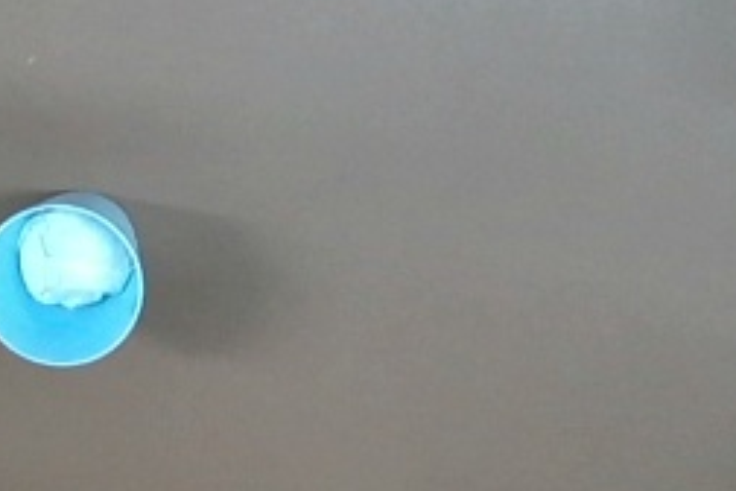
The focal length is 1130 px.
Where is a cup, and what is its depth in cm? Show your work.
Location: (54, 334)
Endpoints: (61, 194), (61, 366)
Apparent span = 366 - 194 = 172 px
Real span ≈ 8.4 cm
Distance = focal length · real span / apparent span = 1130 · 8.4 / 172 = 55.2 cm
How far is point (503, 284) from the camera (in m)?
0.592
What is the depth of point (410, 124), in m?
0.578
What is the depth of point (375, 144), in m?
0.580
